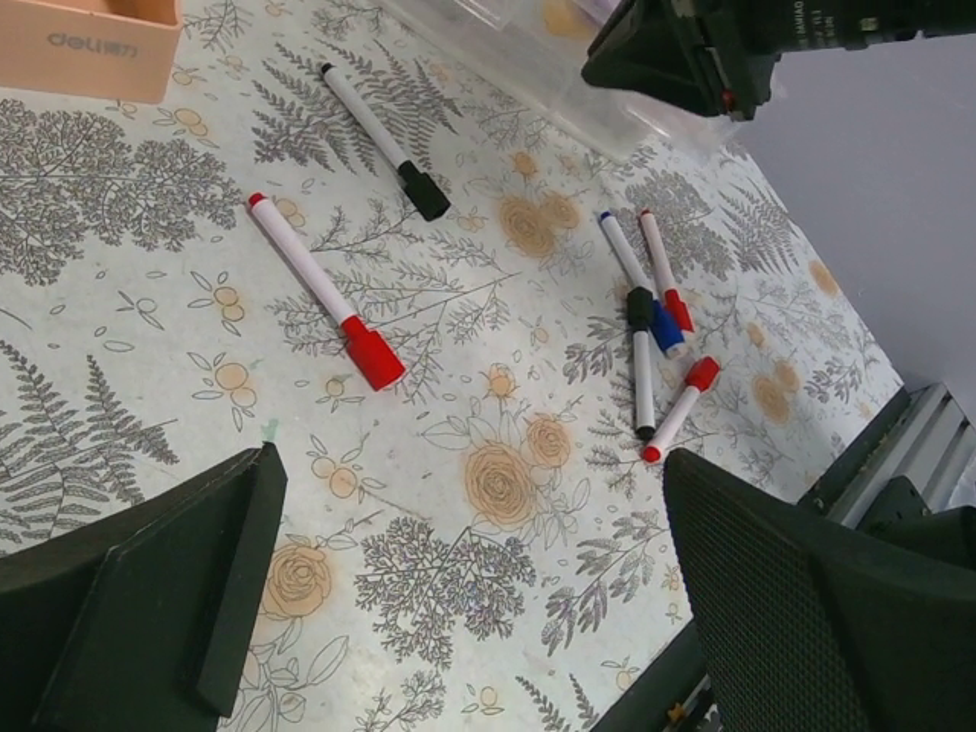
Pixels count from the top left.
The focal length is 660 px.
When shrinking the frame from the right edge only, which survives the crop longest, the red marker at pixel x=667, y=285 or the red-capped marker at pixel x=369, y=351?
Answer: the red-capped marker
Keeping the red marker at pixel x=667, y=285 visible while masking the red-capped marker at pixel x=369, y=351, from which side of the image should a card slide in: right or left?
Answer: left
